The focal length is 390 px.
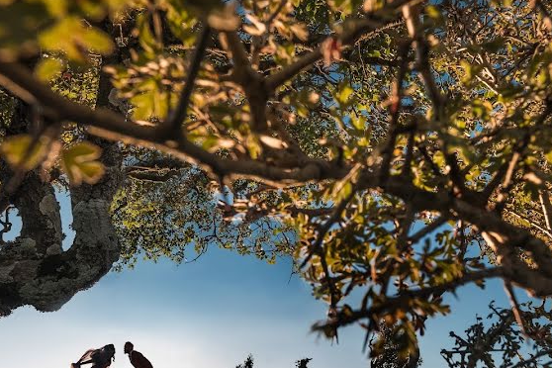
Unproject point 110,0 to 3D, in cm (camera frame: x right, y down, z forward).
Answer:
(-37, -42, 101)

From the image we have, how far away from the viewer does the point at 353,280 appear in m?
2.19

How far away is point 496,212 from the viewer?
1.96 m

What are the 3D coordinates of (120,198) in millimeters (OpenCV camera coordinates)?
(-5271, 562, 14644)

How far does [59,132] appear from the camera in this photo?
3.99 feet

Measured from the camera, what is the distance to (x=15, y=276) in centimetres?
764

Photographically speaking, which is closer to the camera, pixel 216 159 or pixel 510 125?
pixel 216 159

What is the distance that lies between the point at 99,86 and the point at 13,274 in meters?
3.83

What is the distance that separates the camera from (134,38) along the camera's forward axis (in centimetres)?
883

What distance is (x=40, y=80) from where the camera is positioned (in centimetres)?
122

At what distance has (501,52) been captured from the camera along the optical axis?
261 inches

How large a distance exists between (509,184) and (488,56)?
3692 mm

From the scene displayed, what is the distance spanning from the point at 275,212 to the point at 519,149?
1.35 meters

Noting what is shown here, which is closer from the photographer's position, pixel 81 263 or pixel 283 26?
pixel 283 26

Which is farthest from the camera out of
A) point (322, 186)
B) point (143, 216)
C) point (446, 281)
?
point (143, 216)

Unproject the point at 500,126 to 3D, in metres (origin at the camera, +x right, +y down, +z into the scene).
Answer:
(1.27, -0.33, 2.09)

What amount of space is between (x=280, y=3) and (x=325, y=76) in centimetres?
548

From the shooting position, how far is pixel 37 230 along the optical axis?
27.9 ft

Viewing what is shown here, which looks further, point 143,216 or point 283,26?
point 143,216

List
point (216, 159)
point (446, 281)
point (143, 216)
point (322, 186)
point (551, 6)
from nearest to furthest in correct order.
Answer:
point (216, 159)
point (446, 281)
point (322, 186)
point (551, 6)
point (143, 216)

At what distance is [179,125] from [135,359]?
1577 centimetres

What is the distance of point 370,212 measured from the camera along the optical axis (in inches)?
85.0

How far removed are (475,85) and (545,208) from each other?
1883 millimetres
